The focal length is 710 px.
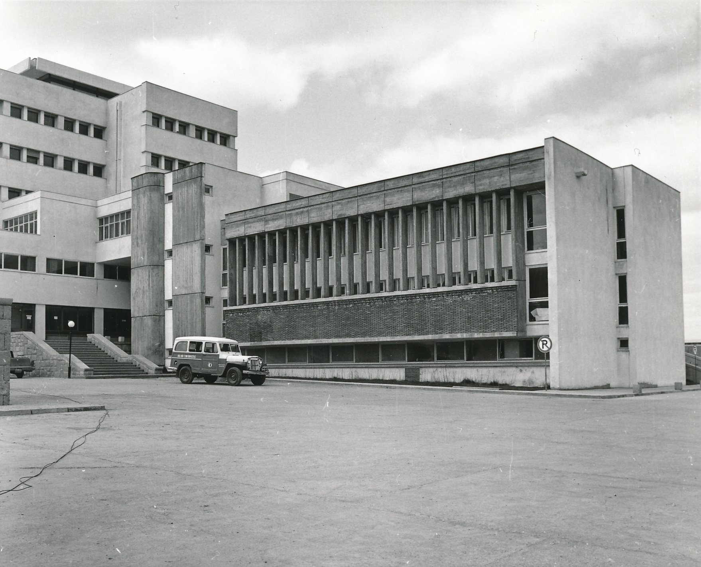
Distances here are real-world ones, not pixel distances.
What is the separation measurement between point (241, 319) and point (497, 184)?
800 inches

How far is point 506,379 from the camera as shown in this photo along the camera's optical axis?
1286 inches

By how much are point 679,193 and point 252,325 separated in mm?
27008

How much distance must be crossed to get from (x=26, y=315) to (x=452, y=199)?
98.7 feet

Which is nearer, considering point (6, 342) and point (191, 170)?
point (6, 342)

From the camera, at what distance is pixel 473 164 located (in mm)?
34500

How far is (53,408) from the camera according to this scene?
58.2 feet

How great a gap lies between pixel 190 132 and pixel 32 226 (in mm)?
15995

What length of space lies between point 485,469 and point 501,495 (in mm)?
1741

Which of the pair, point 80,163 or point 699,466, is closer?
point 699,466

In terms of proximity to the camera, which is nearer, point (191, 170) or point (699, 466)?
point (699, 466)

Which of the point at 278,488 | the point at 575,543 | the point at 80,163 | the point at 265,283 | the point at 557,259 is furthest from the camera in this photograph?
the point at 80,163

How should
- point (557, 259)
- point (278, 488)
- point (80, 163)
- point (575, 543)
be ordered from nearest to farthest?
point (575, 543), point (278, 488), point (557, 259), point (80, 163)

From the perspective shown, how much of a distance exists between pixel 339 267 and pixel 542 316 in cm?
1356

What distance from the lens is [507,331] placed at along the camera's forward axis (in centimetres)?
3222

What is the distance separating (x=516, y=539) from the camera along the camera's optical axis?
6.04m

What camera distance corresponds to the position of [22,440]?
40.8 ft

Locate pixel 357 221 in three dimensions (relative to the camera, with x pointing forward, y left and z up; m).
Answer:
(40.91, -0.40, 3.55)

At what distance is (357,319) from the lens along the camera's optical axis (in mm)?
39688

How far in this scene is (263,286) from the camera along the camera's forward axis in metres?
46.3

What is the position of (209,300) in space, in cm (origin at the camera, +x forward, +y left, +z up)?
(4797, 949, -116)

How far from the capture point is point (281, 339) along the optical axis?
43969mm

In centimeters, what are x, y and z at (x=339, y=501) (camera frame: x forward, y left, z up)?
(761, 11, -231)
